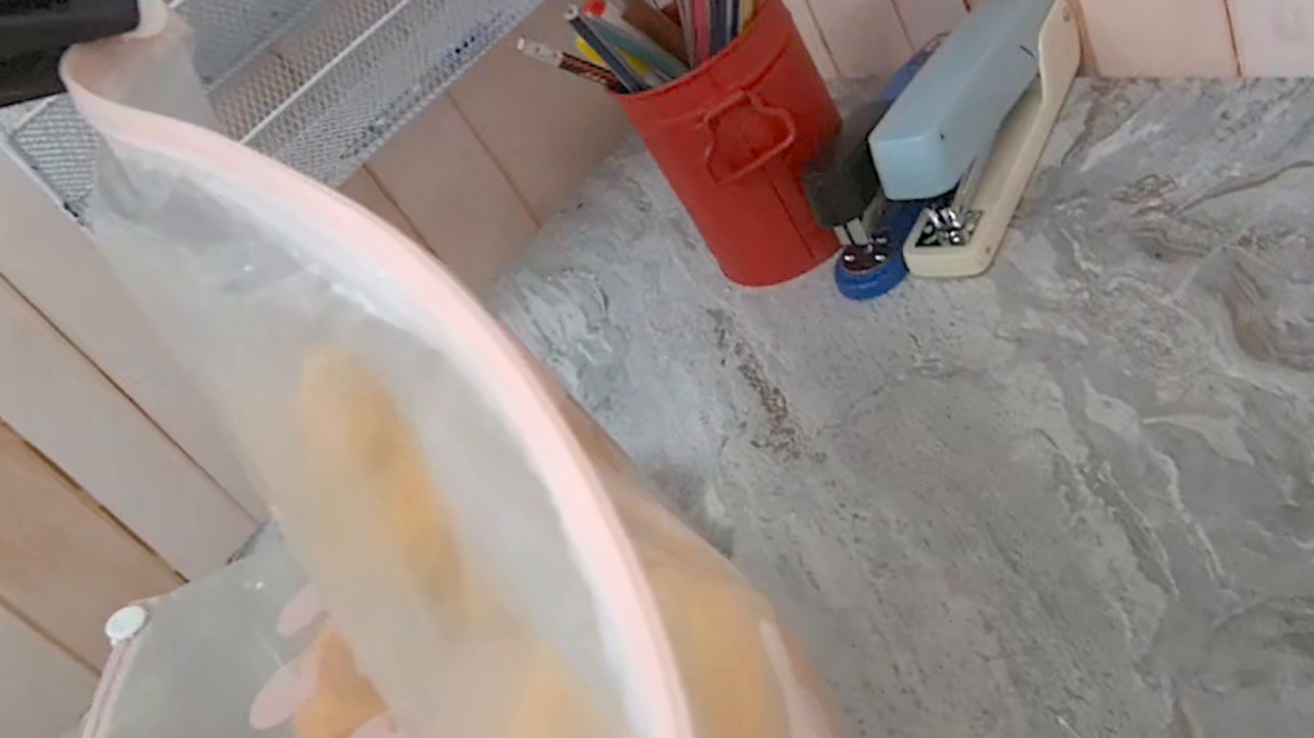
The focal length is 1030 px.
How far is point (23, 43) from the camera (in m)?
0.190
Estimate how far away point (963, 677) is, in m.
0.324
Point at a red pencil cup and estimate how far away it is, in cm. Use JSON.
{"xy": [746, 119], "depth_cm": 47.5}
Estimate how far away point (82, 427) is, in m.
0.607
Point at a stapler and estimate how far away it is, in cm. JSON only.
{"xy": [962, 139], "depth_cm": 44.1}
